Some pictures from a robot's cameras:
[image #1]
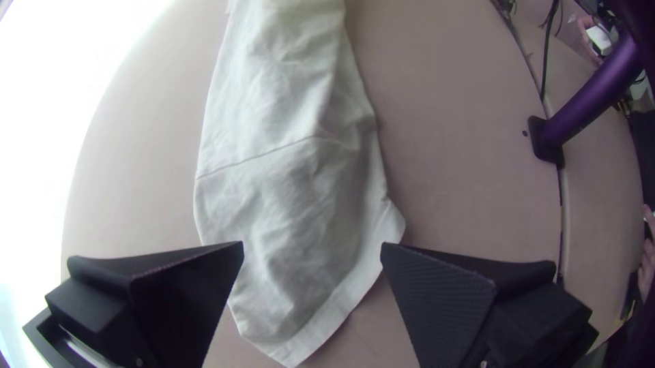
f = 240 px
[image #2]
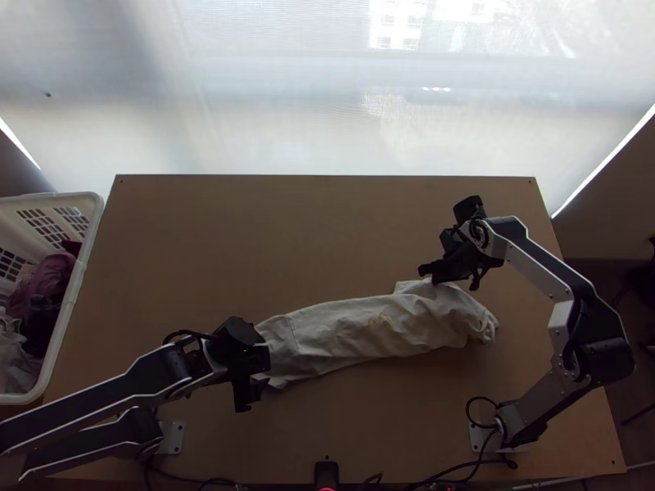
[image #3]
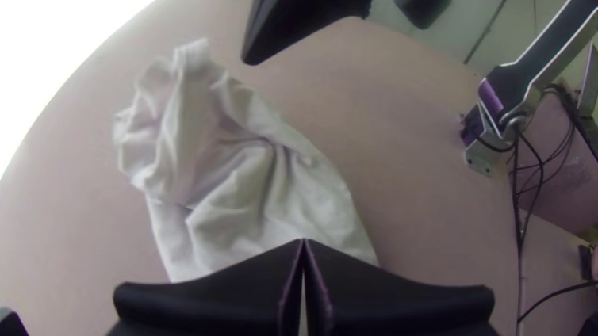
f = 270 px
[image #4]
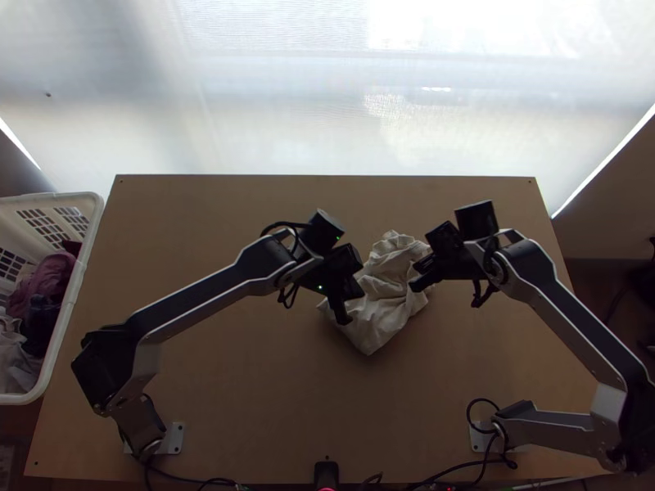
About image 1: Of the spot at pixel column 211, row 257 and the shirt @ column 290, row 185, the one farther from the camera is the shirt @ column 290, row 185.
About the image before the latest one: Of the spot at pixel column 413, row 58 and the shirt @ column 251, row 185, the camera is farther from the spot at pixel column 413, row 58.
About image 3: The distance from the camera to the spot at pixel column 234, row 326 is 4 cm.
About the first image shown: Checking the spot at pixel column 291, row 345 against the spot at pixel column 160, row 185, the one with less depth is the spot at pixel column 291, row 345.
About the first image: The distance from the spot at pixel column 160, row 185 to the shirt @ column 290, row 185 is 16 cm.
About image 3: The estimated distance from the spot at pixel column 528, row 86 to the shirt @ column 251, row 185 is 36 cm.
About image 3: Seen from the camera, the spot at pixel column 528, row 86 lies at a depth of 25 cm.
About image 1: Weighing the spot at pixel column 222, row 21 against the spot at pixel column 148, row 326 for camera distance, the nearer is the spot at pixel column 148, row 326.
